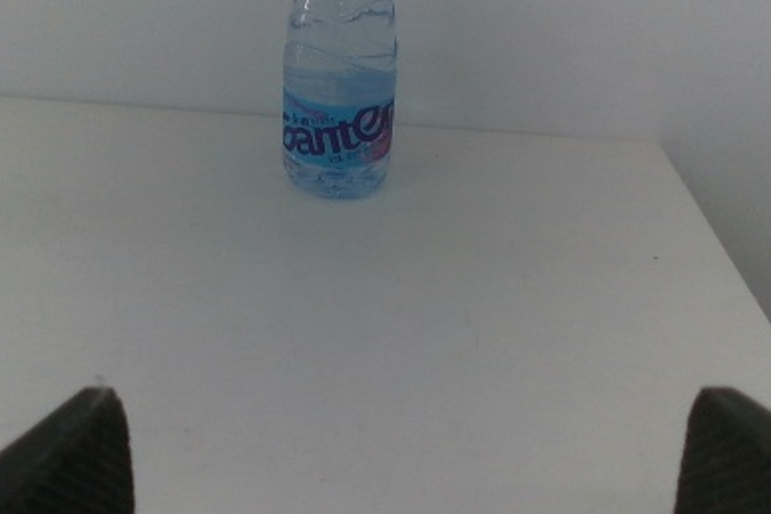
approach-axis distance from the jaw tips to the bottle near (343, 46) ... 39.6 centimeters.
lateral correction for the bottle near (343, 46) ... Left.
